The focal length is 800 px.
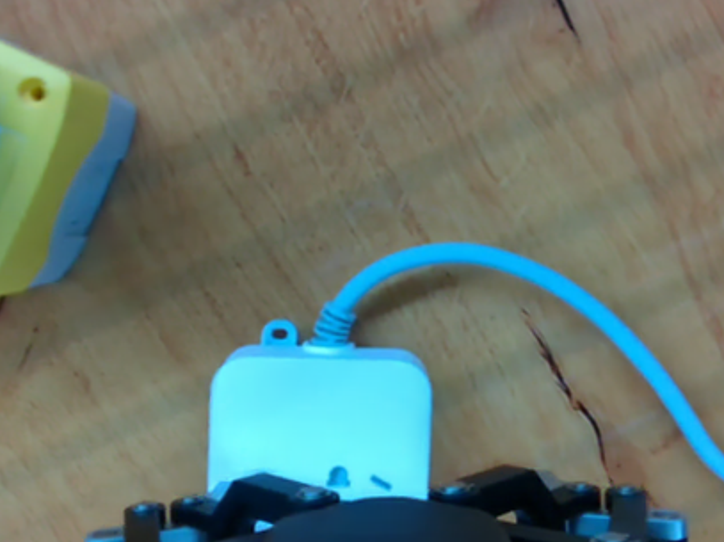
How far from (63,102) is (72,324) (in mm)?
100

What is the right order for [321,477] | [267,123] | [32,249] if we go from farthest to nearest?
1. [267,123]
2. [321,477]
3. [32,249]

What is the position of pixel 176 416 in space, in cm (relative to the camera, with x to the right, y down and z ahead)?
(-6.8, 5.4, 29.8)

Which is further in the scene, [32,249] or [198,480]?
[198,480]

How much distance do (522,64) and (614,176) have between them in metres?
0.053

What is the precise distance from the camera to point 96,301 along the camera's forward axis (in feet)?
0.968

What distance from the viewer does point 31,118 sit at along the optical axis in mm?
224

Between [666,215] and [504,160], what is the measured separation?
6.3 centimetres

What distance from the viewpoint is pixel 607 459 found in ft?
0.983

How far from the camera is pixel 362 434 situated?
0.883 feet

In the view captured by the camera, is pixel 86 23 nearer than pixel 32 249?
No

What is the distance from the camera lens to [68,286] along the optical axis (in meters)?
0.295

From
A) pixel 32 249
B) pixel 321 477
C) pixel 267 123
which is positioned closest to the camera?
pixel 32 249

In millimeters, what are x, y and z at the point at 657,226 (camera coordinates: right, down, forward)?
(109, -16, 294)

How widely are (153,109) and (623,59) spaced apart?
0.170 meters

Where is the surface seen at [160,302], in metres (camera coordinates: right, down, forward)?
(-0.073, 0.012, 0.295)

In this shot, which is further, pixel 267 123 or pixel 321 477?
pixel 267 123

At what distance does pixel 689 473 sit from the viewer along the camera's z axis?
0.985 ft

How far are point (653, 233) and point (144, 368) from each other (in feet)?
0.635

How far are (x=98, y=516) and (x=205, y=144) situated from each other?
5.59 inches

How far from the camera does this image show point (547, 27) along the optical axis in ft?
0.948

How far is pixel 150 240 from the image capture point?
29.4cm

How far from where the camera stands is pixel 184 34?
0.289 m
